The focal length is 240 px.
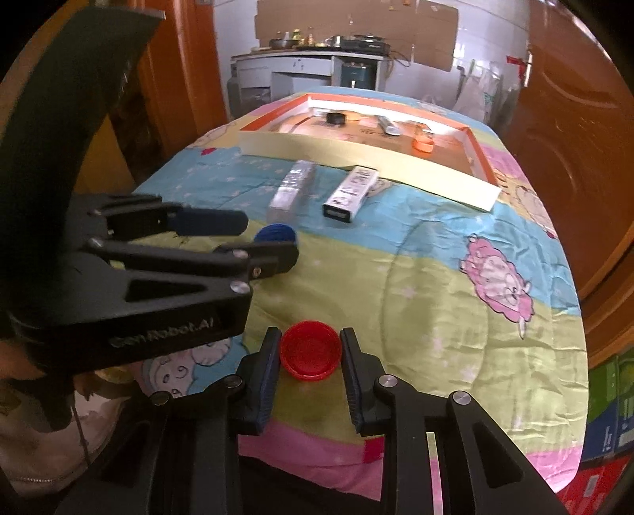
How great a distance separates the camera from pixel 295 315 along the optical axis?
5.65 inches

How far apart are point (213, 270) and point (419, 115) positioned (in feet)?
1.389

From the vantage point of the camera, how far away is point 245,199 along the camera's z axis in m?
0.214

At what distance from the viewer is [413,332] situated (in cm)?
13.3

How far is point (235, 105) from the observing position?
1.851 metres

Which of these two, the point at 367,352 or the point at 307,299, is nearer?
the point at 367,352

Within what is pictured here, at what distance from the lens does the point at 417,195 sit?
214mm

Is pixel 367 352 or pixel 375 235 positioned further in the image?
pixel 375 235

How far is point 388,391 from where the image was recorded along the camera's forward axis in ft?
0.224

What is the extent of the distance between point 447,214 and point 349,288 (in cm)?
12.8

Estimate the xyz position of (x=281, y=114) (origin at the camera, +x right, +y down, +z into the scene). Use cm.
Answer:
(-4.8, -23.9, 31.6)

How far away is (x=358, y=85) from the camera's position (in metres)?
1.385

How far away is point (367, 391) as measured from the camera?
0.072 m

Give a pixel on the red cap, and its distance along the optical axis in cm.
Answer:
(310, 351), 11.5 cm

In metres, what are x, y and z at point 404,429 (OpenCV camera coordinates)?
(0.024, 0.042, 0.052)

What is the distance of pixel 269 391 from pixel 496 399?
0.440 feet

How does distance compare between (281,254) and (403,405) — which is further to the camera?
(281,254)

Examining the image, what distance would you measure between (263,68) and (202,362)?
6.851 ft
